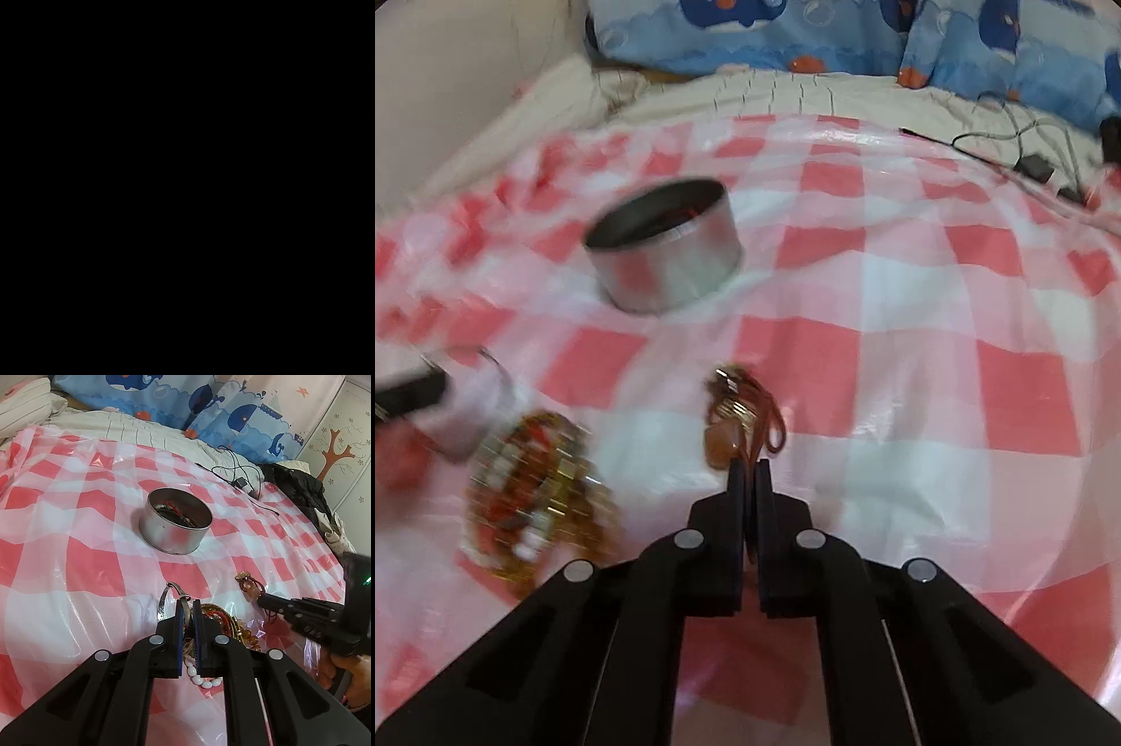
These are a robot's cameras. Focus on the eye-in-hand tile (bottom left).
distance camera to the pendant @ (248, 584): 23.7cm
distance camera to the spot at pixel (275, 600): 20.6cm
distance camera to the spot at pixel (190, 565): 23.4cm
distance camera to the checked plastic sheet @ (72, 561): 12.7cm
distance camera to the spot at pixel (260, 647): 18.3cm
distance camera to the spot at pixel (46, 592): 10.3cm
